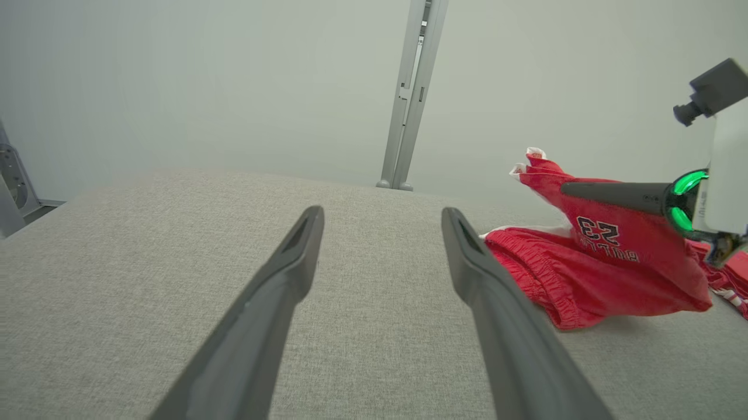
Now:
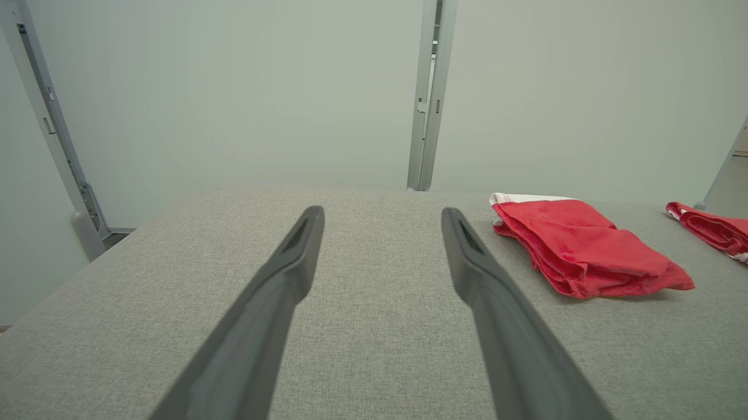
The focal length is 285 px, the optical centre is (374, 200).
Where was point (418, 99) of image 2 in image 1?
[401, 84]
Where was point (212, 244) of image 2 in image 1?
[124, 247]
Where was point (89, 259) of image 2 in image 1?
[4, 233]
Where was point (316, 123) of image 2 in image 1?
[284, 99]
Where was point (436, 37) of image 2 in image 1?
[425, 17]
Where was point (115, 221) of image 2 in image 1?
[45, 193]
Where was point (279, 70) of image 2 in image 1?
[243, 32]
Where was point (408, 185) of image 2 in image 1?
[381, 177]
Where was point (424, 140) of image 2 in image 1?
[403, 130]
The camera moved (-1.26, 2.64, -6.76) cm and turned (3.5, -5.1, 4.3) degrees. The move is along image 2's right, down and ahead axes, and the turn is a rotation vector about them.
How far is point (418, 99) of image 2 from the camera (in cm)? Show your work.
In image 1: (401, 84)
Lens distortion: small
With the camera's turn undone = (401, 84) rotated by (-3.5, 5.1, -4.3) degrees = (418, 100)
Shift in y = 100 - 99 = 1 px, too small to triangulate
Estimated depth: about 77.9 cm
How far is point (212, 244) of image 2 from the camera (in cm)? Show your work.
In image 1: (124, 247)
Lens distortion: too large to triangulate
Estimated depth: about 36.2 cm
